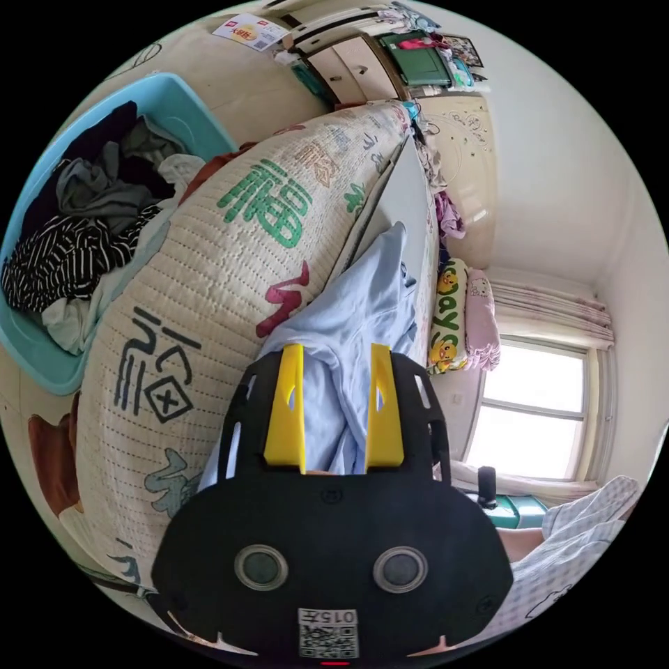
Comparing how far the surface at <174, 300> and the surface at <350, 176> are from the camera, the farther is the surface at <350, 176>.
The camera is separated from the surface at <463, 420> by 1554 mm.
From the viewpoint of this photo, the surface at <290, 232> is 186 mm away.
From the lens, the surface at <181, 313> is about 118 mm away.
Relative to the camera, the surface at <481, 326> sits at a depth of 1215 mm.
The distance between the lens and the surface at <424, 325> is 1046 mm.
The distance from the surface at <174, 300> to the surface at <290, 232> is 133 mm.
